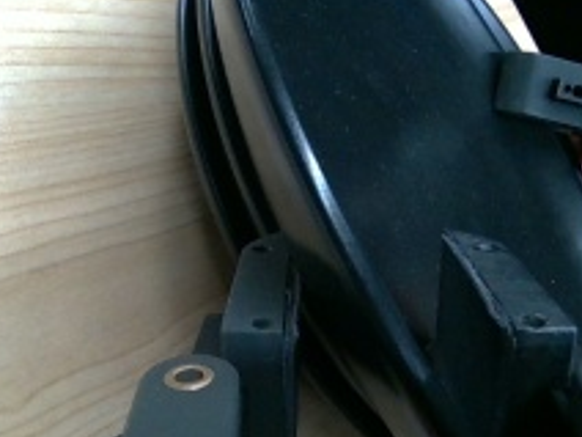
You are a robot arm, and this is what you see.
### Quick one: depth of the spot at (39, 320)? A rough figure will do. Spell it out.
twelve centimetres

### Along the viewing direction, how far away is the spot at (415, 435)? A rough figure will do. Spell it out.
nine centimetres

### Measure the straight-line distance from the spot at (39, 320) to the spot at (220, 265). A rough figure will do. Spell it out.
five centimetres

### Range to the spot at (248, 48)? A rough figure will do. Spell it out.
nine centimetres

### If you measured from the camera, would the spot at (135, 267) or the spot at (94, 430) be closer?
the spot at (94, 430)

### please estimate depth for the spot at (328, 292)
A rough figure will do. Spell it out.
nine centimetres

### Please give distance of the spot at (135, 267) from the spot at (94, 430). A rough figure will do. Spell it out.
four centimetres

